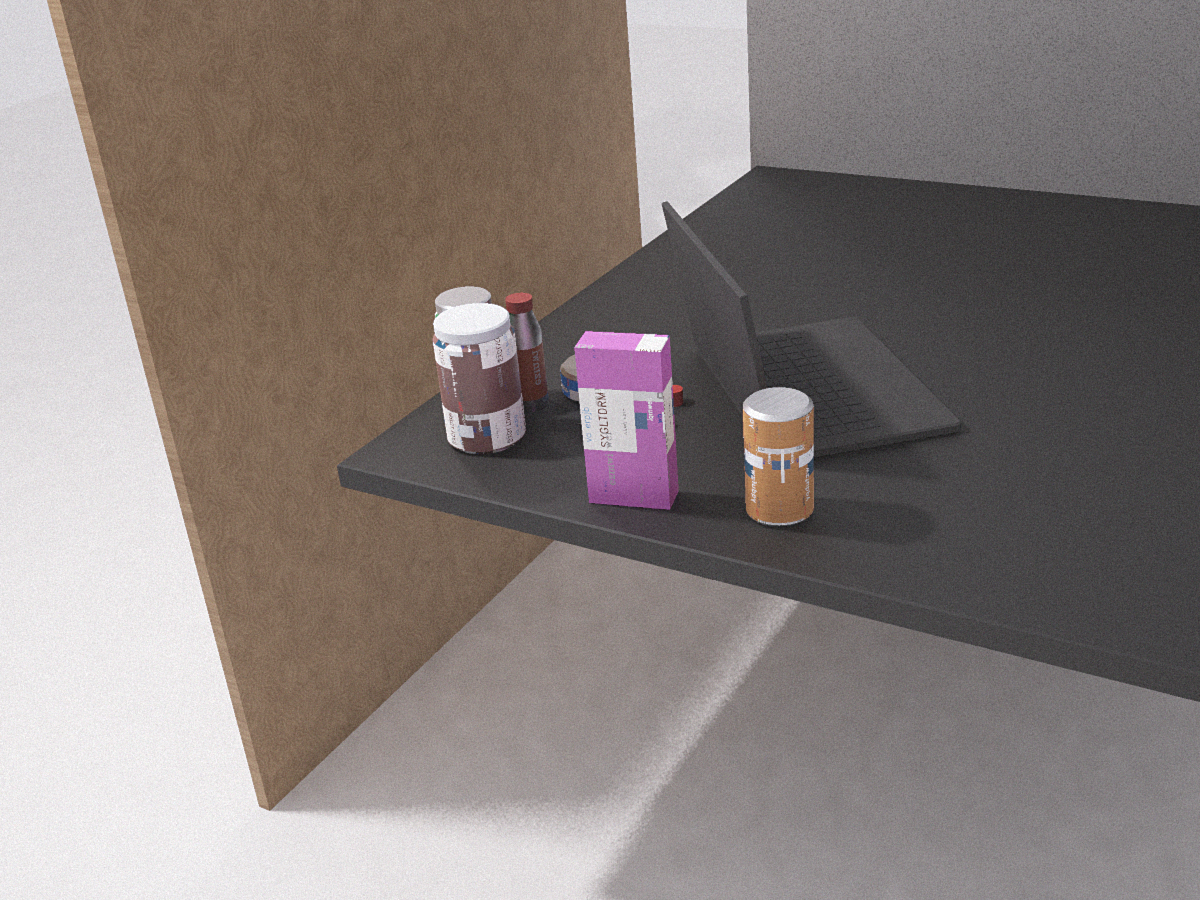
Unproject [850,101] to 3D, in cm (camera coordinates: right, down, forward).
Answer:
(40.2, -55.9, 218.8)

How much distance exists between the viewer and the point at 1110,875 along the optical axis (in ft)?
5.51

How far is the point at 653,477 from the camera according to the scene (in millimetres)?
1348

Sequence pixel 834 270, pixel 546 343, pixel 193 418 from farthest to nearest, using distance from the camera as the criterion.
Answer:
pixel 834 270, pixel 546 343, pixel 193 418

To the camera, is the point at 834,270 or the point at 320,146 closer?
the point at 320,146

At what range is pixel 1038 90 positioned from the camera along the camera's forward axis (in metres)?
2.03

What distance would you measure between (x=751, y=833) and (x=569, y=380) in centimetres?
66.4

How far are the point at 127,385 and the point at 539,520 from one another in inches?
82.89

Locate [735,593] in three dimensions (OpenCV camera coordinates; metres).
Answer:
(0.225, 0.238, 2.268)

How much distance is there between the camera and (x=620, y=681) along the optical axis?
82.20 inches

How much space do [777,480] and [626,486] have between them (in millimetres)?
160

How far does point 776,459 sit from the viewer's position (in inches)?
50.29

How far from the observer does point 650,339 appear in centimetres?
130.3

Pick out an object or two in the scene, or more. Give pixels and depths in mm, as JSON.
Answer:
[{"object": "box", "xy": [628, 419], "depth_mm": 1324}, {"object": "laptop", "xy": [804, 360], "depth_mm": 1609}]

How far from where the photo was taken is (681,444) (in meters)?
1.48

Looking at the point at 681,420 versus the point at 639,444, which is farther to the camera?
the point at 681,420

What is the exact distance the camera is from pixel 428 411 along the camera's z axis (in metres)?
1.60

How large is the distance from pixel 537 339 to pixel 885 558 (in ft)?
1.61
